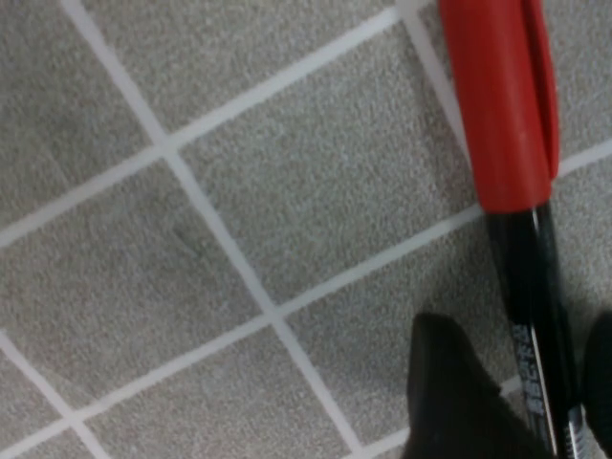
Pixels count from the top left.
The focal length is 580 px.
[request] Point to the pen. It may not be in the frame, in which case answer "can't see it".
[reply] (521, 191)
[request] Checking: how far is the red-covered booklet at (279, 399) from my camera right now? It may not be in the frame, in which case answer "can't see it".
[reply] can't see it
